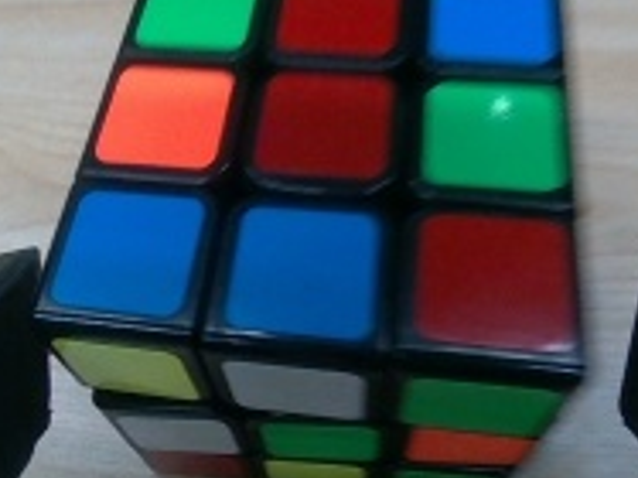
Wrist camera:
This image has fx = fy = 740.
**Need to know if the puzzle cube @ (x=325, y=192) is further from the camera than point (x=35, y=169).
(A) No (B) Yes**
A

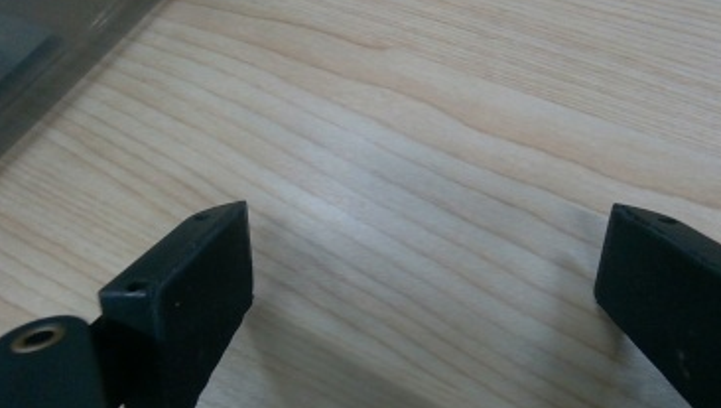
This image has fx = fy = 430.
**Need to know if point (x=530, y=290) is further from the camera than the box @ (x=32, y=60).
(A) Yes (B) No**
B

